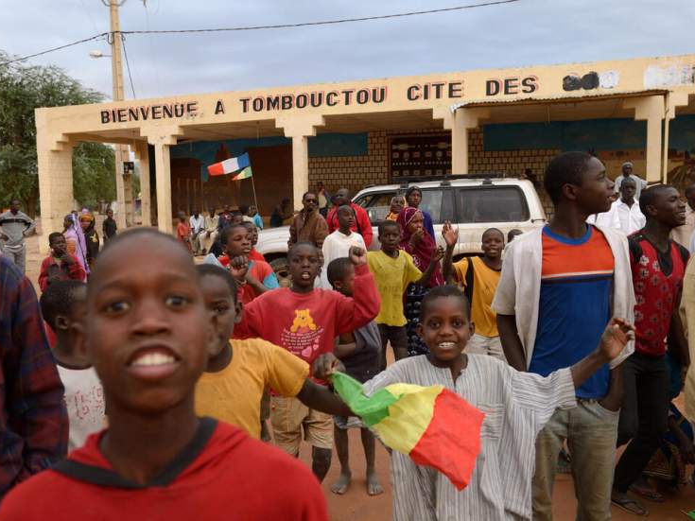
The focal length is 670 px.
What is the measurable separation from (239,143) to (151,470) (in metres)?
21.3

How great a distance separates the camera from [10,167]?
25.0 m

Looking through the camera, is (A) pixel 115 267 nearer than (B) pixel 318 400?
Yes

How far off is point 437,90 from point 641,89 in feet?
13.6

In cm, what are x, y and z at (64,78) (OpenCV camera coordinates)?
(-1117, -721, 2615)

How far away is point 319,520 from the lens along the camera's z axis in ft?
4.04

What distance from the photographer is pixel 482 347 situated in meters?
5.19

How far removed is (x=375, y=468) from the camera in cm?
473

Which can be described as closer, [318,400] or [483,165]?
[318,400]

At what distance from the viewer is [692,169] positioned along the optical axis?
17359 millimetres

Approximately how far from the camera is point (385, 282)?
566cm

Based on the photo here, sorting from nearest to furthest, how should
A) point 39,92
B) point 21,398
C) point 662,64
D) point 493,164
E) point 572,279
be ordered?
point 21,398 → point 572,279 → point 662,64 → point 493,164 → point 39,92

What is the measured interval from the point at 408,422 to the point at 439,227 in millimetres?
7502

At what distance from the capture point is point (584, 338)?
117 inches

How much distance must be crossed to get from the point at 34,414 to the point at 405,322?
420 centimetres

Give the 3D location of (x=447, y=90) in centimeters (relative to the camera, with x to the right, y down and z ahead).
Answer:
(222, -378, 1505)

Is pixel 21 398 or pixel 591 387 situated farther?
pixel 591 387

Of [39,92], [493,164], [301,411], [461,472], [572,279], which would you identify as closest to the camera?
[461,472]

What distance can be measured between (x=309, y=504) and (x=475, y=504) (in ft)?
4.89

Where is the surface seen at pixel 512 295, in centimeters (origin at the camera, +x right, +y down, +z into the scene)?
(75, 16, 309)

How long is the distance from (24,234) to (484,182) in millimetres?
7371

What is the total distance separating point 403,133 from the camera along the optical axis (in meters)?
19.8

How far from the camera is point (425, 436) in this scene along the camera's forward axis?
2.20 metres
